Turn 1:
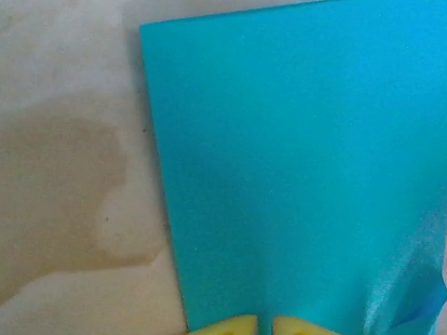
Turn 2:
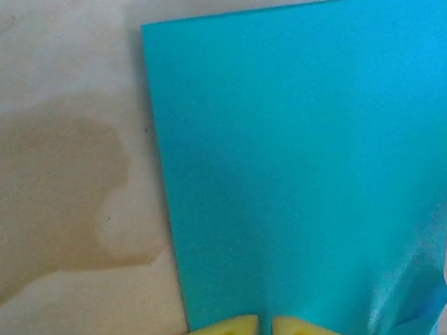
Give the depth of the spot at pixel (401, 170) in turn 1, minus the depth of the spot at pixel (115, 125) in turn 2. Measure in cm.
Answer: 4.4 centimetres
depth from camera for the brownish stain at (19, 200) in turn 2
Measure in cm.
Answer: around 5.9 centimetres
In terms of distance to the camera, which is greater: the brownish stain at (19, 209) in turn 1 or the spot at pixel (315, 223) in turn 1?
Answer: the spot at pixel (315, 223) in turn 1
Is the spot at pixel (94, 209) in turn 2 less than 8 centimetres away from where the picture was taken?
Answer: yes
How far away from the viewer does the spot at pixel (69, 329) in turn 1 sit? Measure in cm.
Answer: around 6.7 centimetres
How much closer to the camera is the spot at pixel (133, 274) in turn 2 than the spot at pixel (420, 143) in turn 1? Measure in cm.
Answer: 3.8 centimetres
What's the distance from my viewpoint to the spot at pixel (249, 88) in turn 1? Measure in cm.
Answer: around 7.4 centimetres
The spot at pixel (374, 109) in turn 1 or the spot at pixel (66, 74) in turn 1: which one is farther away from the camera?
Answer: the spot at pixel (374, 109) in turn 1
